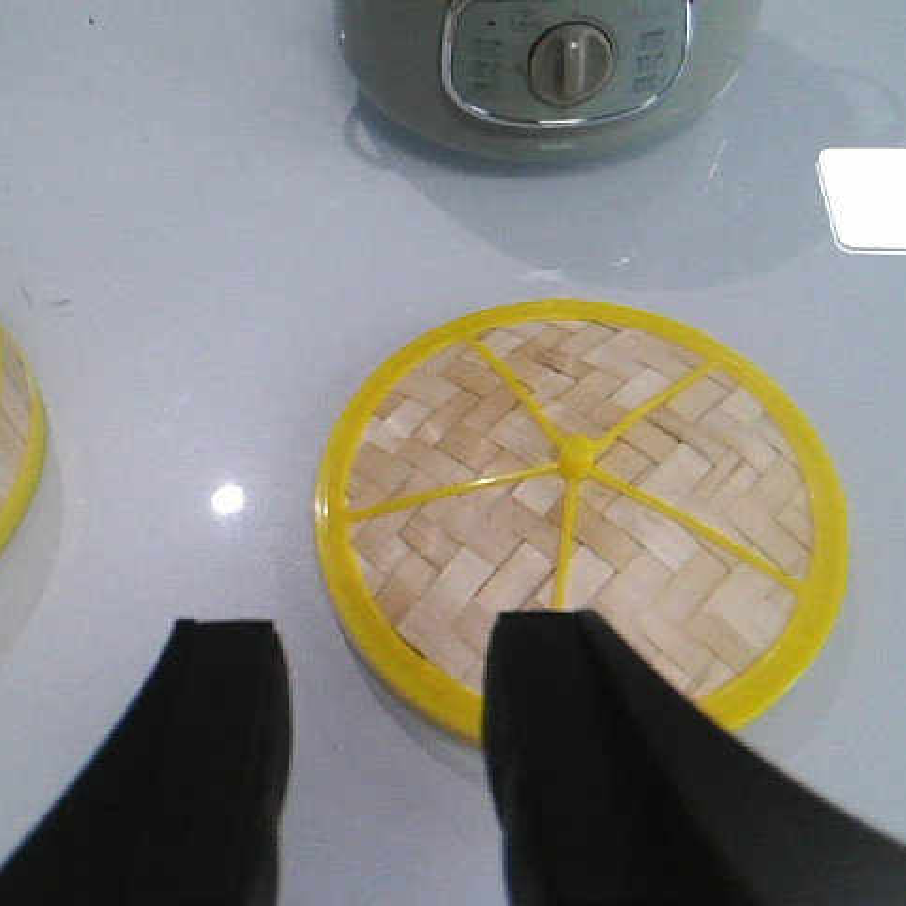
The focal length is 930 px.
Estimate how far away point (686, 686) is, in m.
0.346
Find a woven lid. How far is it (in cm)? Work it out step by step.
Location: (561, 453)
Opposite edges: (317, 529), (843, 503)
Size in the image = √((843 - 317)² + (529 - 503)²) = 527 px
True size ≈ 21.9 cm
Distance = focal length · true size / size in the image = 930 · 21.9 / 527 = 38.6 cm
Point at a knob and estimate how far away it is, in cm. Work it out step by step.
Location: (570, 65)
Opposite edges: (529, 65), (612, 65)
Size in the image = 612 - 529 = 83 px
True size ≈ 4.0 cm
Distance = focal length · true size / size in the image = 930 · 4.0 / 83 = 44.8 cm
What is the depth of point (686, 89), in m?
0.494
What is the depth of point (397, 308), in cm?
49.2
